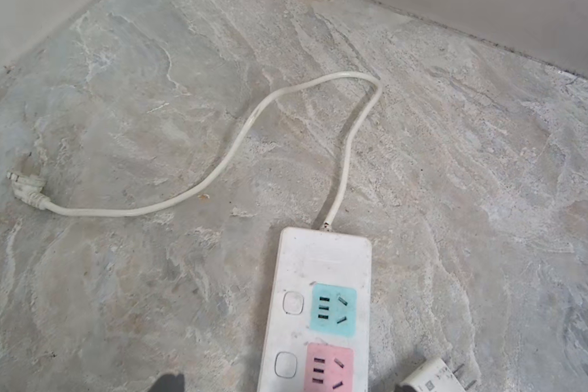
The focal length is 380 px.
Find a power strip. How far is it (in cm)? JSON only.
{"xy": [318, 312], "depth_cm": 29.0}
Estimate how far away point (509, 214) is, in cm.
36.2
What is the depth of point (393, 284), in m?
0.33
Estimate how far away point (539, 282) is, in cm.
33.0
